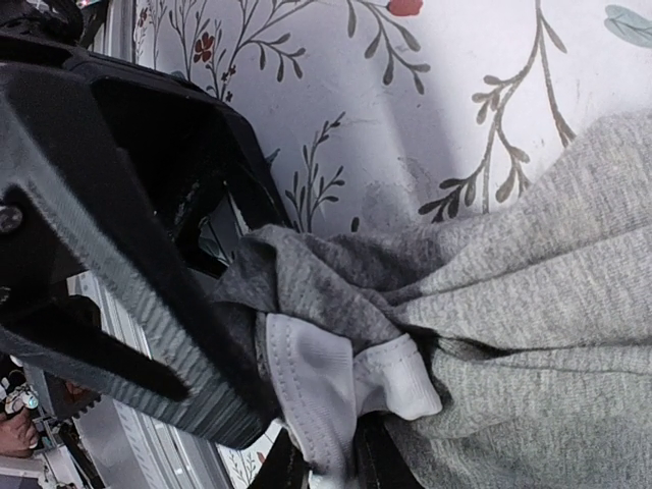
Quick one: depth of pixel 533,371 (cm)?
Maybe 6.4 cm.
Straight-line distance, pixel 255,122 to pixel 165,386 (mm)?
About 95 mm.
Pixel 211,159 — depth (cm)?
I'd say 10.7 cm.
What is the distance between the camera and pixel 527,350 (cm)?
It's roughly 6.8 cm from the lens.
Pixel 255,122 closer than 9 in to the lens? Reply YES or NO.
YES
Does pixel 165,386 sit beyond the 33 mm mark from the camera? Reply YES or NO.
YES
